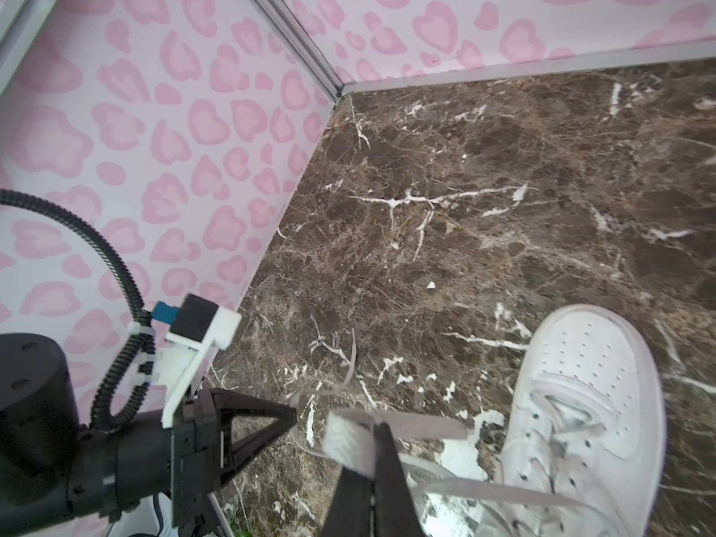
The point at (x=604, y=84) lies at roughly three hundred twenty-three millimetres from the camera.
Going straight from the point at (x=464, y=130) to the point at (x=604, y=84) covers one hundred fifty-seven millimetres.
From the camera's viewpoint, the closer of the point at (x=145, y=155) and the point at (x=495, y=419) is the point at (x=495, y=419).
